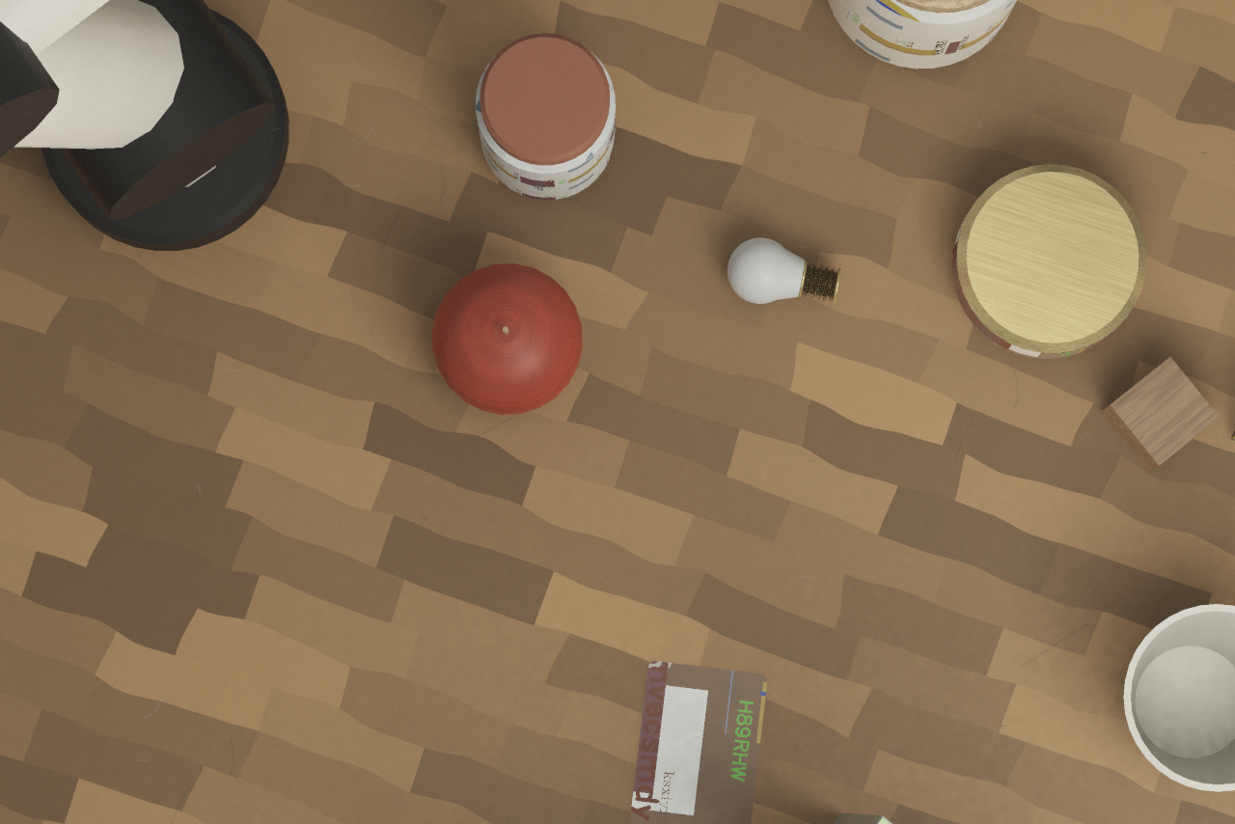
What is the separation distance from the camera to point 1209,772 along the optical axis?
6.298 feet

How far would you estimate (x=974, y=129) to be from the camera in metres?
1.995

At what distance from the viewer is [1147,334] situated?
6.519 feet

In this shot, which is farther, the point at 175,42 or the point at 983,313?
the point at 983,313

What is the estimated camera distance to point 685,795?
1.967m

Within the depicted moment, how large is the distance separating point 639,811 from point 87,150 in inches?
15.78

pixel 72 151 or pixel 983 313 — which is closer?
pixel 72 151

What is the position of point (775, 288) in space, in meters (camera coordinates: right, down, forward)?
(0.071, -0.056, 1.963)

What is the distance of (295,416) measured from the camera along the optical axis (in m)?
1.982

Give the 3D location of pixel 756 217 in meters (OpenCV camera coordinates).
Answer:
(0.063, -0.088, 1.991)

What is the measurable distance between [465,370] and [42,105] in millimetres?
407

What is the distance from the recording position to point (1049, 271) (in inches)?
76.93

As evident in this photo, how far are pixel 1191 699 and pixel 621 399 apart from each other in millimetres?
289

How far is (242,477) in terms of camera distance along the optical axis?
1979mm

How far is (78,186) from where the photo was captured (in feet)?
6.416

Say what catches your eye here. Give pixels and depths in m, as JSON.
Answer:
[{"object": "cube", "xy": [1160, 414], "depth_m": 1.949}, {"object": "jar", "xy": [546, 116], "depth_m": 1.883}]

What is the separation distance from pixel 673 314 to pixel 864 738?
21.0 cm
